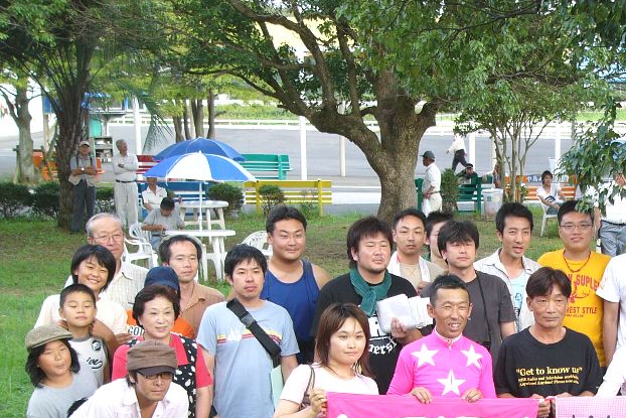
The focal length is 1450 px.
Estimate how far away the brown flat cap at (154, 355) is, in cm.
604.0
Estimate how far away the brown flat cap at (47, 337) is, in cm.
749.7
